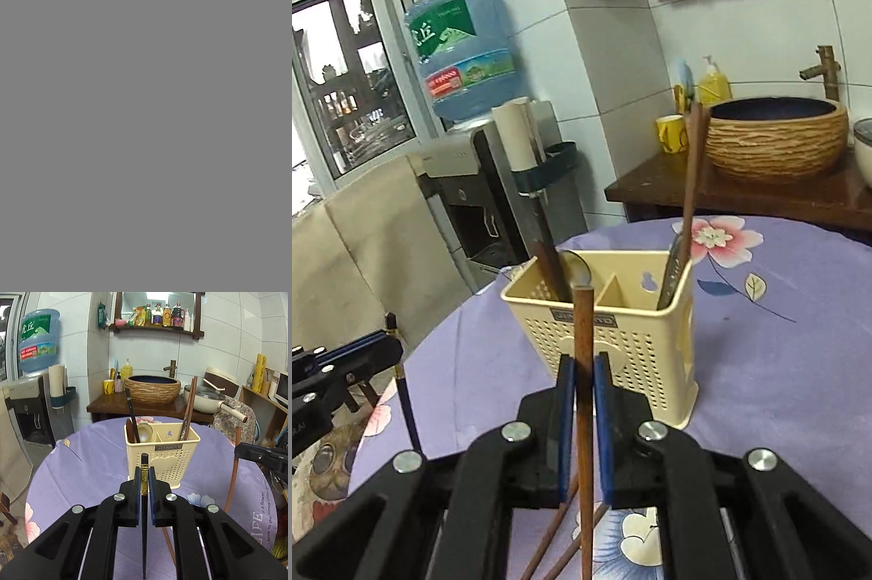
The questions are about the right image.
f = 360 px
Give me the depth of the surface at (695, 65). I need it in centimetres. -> Roughly 91.4 centimetres.
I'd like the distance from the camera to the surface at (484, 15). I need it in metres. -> About 0.680 metres from the camera.
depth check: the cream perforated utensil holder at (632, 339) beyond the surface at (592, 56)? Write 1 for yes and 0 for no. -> 0
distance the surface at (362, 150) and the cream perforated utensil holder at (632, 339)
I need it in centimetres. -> Somewhere around 108.5 centimetres.
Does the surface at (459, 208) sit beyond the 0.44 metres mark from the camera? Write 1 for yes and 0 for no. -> 1
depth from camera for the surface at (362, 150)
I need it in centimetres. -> That's 89.6 centimetres.
